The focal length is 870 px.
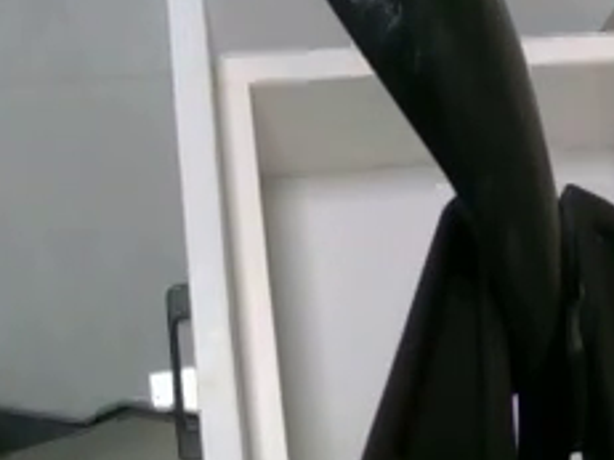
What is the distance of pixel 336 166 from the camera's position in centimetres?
59.2

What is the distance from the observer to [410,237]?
1.931 ft

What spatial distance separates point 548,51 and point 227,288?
0.23m

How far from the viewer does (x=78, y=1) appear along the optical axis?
3.398 feet

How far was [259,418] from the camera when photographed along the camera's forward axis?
1.398 ft

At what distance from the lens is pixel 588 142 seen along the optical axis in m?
0.59

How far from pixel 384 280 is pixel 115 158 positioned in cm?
48.7

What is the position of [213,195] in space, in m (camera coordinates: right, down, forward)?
(-0.042, -0.016, 0.422)

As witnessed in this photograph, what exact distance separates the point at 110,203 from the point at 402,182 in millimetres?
458

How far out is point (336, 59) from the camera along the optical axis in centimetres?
48.7

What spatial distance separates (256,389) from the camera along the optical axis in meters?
0.43

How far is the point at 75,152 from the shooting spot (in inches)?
38.84

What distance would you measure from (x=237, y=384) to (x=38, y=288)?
596 mm

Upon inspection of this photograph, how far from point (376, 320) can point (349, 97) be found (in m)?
0.15

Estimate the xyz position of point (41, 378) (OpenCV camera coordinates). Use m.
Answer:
(-0.261, 0.151, 0.924)

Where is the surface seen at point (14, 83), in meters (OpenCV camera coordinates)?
(-0.313, -0.159, 1.014)

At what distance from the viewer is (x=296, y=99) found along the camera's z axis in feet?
1.66
